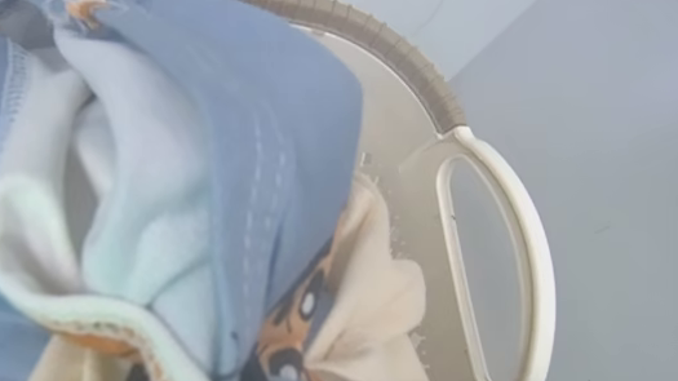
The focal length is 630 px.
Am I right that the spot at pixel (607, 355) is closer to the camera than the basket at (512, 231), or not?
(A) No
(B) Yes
A
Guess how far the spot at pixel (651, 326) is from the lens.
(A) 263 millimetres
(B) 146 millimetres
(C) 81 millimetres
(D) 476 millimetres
D
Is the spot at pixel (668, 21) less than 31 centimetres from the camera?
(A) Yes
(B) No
B
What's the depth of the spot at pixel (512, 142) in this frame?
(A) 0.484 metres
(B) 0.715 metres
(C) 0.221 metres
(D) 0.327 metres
A
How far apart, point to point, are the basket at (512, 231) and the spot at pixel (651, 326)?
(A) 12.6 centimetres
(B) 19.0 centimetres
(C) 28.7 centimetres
C
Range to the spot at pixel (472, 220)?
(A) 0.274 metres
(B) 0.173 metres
A
